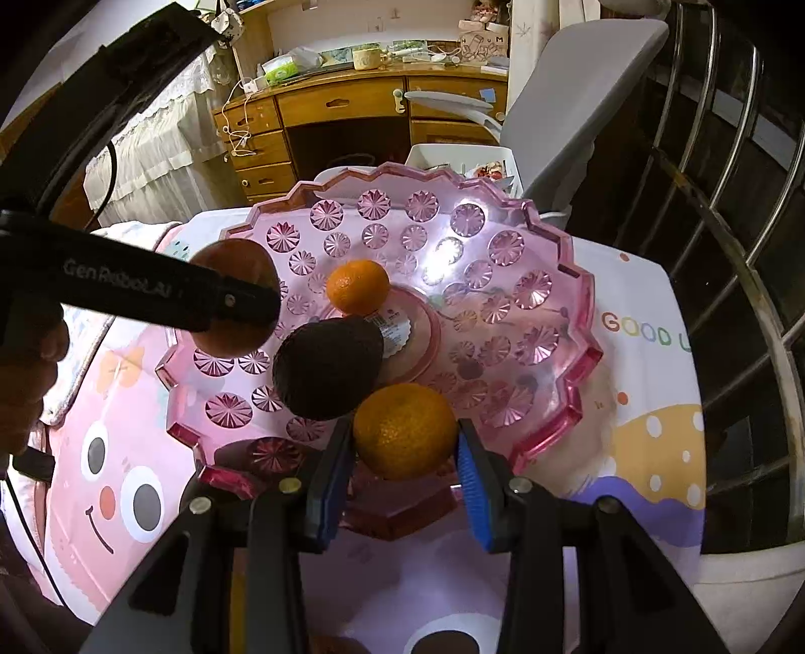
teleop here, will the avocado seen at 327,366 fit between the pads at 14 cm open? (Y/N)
Y
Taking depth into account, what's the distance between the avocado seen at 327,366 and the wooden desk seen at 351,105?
As the crow flies, the avocado seen at 327,366 to the wooden desk seen at 351,105 is 1.051 m.
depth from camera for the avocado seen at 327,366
The avocado seen at 327,366 is at a depth of 0.148 m.
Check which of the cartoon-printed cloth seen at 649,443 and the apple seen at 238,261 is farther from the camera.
Ranking the cartoon-printed cloth seen at 649,443 and the apple seen at 238,261 by depth, the farther comes out as the cartoon-printed cloth.
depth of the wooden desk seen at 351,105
The wooden desk seen at 351,105 sits 0.791 m from the camera.
